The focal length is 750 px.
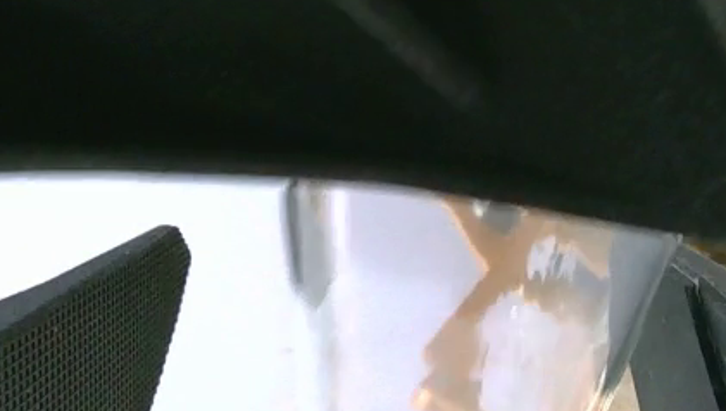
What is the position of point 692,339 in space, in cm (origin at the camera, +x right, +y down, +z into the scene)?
(4.8, 1.9, 10.6)

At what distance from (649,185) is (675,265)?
0.06 meters

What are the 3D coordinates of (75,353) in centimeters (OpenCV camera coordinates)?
(-4.0, 2.0, 11.0)

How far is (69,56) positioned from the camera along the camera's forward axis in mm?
61

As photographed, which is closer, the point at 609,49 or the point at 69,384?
the point at 609,49

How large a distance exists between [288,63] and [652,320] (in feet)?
0.30

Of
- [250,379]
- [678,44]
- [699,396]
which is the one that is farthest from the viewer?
[250,379]

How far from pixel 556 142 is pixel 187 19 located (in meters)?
0.03

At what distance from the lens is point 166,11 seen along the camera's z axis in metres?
0.06

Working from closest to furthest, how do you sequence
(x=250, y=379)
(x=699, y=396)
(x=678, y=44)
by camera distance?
(x=678, y=44), (x=699, y=396), (x=250, y=379)

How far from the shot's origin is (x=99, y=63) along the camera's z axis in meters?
0.06

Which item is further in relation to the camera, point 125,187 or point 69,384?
point 125,187

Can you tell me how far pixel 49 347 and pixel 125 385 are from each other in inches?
1.06

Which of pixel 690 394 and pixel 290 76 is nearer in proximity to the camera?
pixel 290 76

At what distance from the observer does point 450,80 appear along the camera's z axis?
0.06 metres

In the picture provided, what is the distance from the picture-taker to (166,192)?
68.2 cm

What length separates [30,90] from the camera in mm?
62

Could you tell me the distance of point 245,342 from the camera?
648 mm

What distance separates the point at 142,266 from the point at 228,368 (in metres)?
0.53

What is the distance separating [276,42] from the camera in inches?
2.30

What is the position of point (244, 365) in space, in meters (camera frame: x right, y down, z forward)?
(-0.096, 0.131, 0.643)

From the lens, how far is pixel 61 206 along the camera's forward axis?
2.224ft
